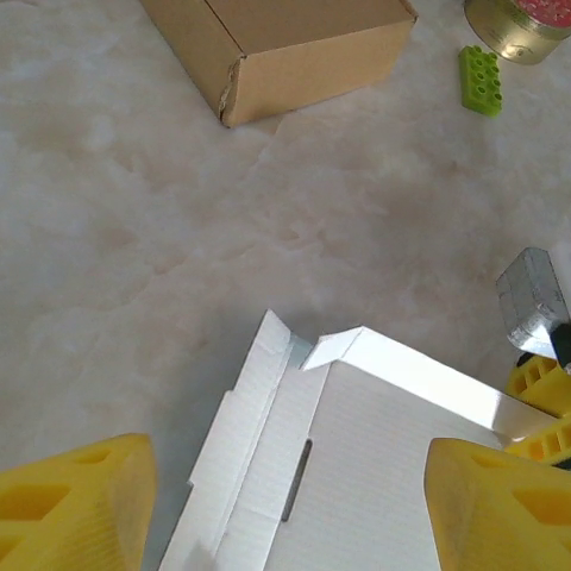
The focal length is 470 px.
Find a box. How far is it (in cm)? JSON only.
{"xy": [262, 58], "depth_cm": 26.0}
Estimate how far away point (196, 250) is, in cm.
25.7
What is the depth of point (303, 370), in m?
0.249
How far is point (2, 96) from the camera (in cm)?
25.4
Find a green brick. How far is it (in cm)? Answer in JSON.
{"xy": [478, 68], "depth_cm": 38.8}
